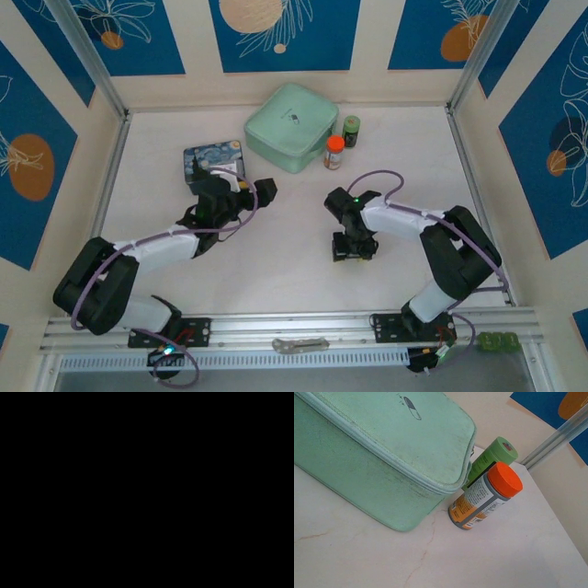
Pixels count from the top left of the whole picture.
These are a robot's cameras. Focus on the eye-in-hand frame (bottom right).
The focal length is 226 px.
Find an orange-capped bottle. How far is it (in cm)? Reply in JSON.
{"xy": [483, 498], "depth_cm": 31.8}
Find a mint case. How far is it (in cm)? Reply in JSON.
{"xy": [369, 450], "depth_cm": 21.9}
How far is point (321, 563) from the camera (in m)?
0.22
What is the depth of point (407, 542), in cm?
29.0
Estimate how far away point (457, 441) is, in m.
0.32
